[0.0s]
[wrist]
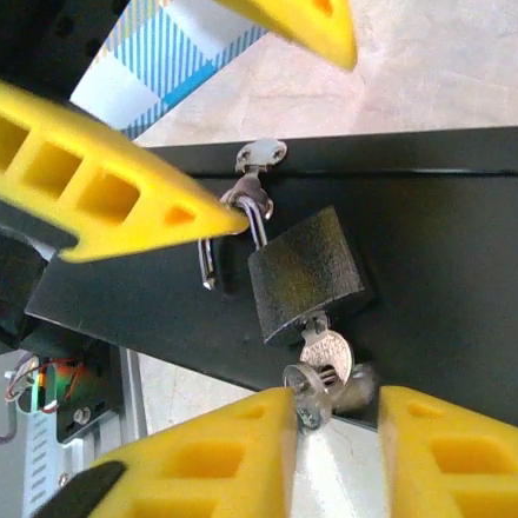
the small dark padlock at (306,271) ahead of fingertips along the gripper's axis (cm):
3.9
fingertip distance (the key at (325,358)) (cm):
2.1
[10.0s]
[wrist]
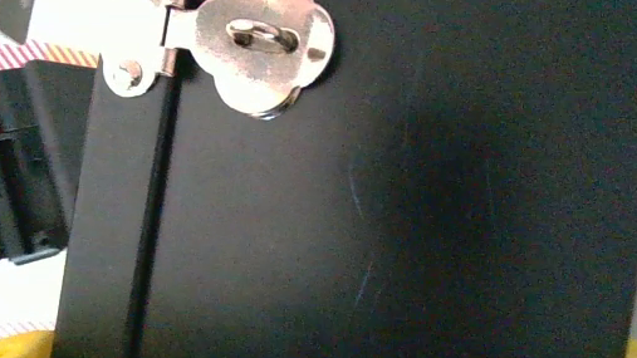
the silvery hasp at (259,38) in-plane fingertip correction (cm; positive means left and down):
(+0.6, -5.5)
